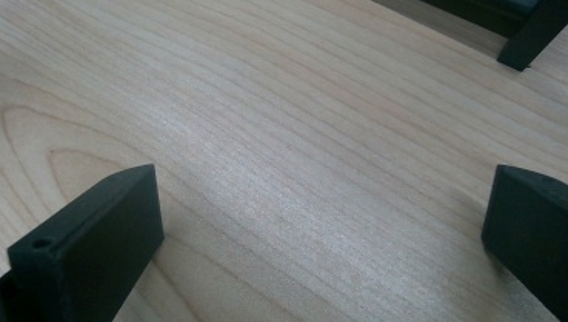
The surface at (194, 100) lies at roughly ten centimetres from the camera.
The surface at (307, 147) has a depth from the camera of nine centimetres.
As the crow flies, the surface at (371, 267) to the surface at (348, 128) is four centimetres.
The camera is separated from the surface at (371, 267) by eight centimetres.
